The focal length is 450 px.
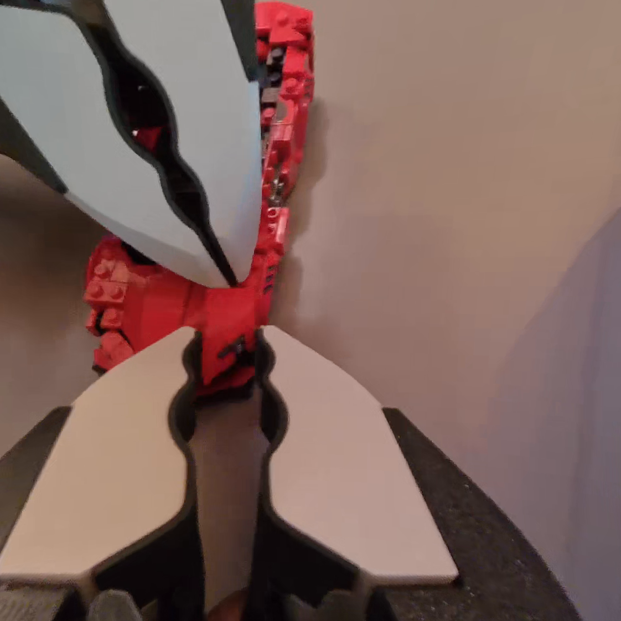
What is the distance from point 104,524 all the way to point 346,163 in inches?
7.03

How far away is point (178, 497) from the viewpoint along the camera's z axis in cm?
6.9

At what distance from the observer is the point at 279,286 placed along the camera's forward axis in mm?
179

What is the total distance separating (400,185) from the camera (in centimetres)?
19.9

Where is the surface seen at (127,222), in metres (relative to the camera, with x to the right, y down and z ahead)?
(-0.053, -0.025, 0.124)

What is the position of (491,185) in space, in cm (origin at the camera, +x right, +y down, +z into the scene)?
(6.7, -4.7, 19.6)

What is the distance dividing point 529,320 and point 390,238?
57 millimetres

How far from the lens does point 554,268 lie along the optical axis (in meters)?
0.18

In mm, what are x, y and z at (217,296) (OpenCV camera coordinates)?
(-32, -4, 144)

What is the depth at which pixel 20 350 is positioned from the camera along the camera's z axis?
0.17m

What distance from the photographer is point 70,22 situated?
0.352 feet

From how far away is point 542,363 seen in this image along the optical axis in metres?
0.16

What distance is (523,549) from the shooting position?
7.0cm

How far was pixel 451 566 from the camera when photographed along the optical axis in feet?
0.21
